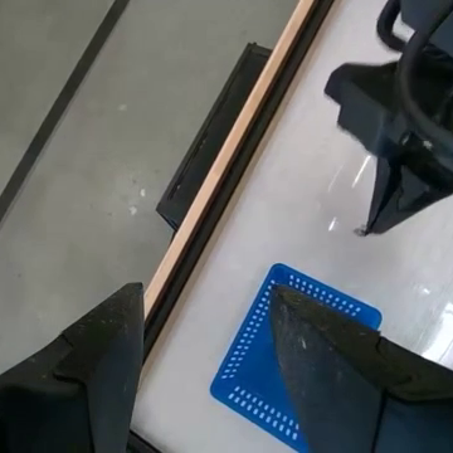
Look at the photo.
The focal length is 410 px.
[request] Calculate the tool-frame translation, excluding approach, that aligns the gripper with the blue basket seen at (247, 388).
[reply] 7 cm to the right, 26 cm down.
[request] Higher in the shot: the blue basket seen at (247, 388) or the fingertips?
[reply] The fingertips.
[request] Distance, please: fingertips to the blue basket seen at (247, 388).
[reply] 38 cm.
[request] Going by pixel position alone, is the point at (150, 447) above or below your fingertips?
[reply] Below.
